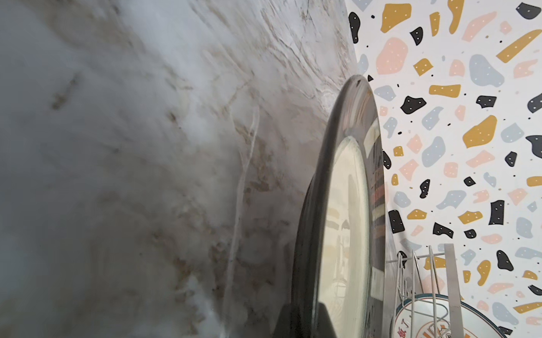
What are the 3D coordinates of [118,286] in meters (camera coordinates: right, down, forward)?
(-0.058, 0.043, 0.107)

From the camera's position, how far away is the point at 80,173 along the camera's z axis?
10.2cm

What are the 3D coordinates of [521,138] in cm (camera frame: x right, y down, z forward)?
(43.4, -5.0, 39.8)

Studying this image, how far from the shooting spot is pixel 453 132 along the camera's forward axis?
44.8 cm

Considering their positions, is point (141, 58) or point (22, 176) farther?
point (141, 58)

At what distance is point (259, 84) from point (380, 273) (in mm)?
196

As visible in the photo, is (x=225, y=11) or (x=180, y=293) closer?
(x=180, y=293)

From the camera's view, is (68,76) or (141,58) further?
(141,58)

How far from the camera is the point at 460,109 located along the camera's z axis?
430 mm

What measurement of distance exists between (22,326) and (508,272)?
2.340 feet

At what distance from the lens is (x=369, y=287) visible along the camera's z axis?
0.221 meters

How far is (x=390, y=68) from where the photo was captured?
0.466m

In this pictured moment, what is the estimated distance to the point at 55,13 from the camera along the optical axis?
0.103 m

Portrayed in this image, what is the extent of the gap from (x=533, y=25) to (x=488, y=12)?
65 mm

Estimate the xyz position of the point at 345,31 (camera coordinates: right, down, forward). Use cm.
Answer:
(12.1, -20.8, 40.6)

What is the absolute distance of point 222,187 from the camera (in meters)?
0.155

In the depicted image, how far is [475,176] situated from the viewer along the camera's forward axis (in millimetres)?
454

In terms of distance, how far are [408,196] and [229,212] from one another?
50.1 cm

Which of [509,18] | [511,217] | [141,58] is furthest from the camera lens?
[511,217]

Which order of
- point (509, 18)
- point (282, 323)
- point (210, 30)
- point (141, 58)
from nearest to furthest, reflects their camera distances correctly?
point (282, 323)
point (141, 58)
point (210, 30)
point (509, 18)

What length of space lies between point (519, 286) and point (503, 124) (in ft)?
1.100

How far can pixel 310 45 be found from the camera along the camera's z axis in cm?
28.4

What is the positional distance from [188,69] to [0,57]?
7.0 centimetres
